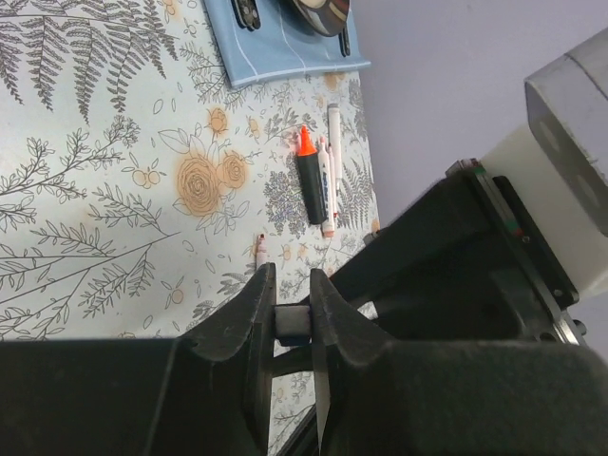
Give the depth of point (69, 332) relative to the camera. A rough figure will do.
Answer:
179 mm
Can you tell how far point (175, 155) is from the camera? A rough figure will do.
Answer:
242 mm
What is the depth value of point (482, 352)? A rough figure will do.
Answer:
33 mm
Let me know the depth of point (211, 174). A rough figure will do.
Answer:
270 mm
camera to point (346, 296) distance pls
A rough figure will do.
Answer:
155 mm
What's the distance from my viewpoint to point (252, 314)? A rough figure will do.
Answer:
94 mm
Measure how far point (69, 332) and point (346, 296) are from each other. A rough figure will do.
Answer:
134 mm
Taking depth into account, what's the distance between point (102, 124) and point (211, 174)? A rough figure will do.
Answer:
84 mm
